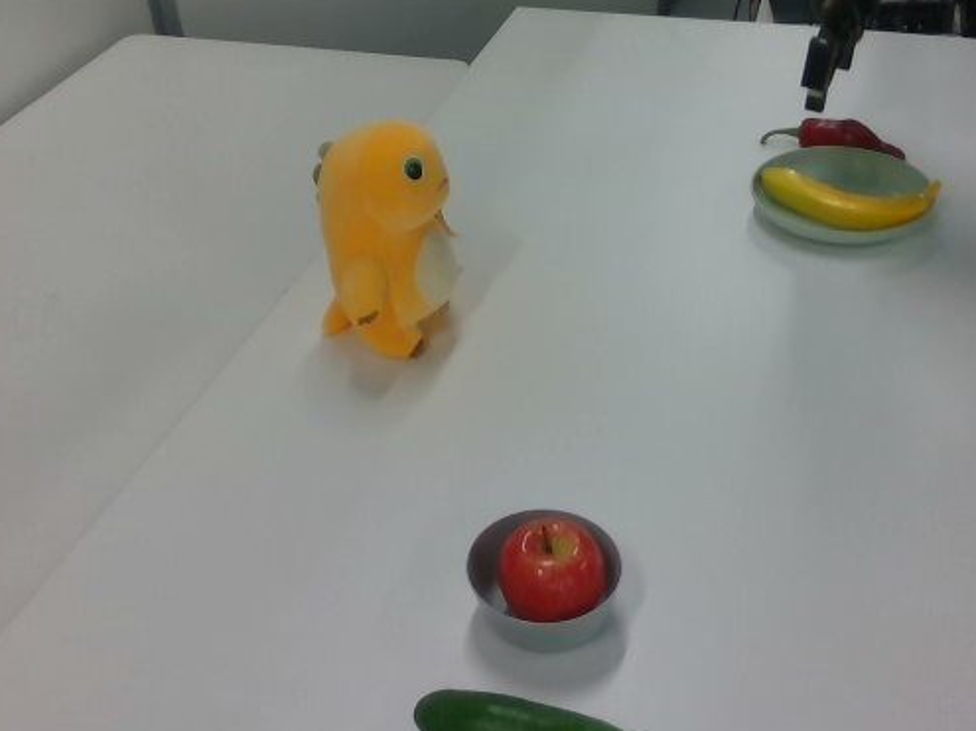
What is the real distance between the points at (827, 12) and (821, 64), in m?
0.056
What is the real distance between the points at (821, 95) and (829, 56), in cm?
6.3
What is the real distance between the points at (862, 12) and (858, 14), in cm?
0.5
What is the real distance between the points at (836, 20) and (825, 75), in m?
0.060
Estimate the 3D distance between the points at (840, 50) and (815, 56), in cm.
4.4
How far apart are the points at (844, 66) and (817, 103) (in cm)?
10.0
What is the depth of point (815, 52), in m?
1.325
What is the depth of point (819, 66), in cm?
133.1
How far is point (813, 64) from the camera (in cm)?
133.4
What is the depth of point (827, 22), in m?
1.330
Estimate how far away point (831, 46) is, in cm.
131.5
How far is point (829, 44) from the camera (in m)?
1.315
